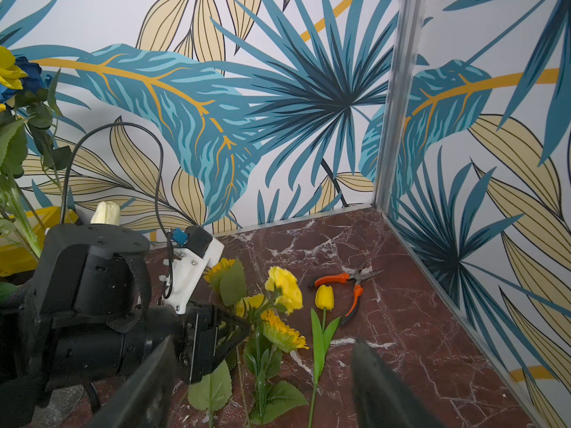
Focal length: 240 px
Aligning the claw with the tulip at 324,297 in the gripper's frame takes 0.125 meters right and 0.269 meters down.
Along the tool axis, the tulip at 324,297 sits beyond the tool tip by 0.301 meters.
